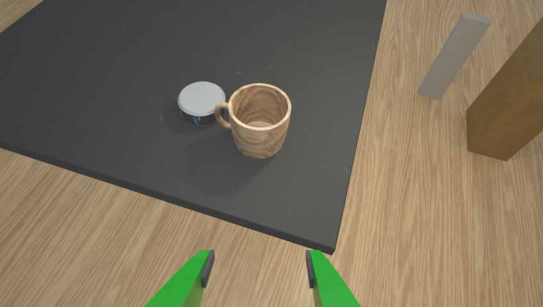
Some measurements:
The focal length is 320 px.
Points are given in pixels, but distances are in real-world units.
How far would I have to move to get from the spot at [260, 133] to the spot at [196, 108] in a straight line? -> 14.8 centimetres
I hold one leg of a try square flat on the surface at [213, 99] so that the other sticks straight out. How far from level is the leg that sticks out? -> 90°
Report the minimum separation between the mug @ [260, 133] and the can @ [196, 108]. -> 1.5 centimetres
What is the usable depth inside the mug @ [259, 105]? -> 8.4 centimetres
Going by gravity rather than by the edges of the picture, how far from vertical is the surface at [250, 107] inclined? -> 4°
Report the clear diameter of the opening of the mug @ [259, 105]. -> 8.8 centimetres
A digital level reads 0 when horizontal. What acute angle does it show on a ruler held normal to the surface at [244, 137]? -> 2°
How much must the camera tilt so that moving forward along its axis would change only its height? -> 34°
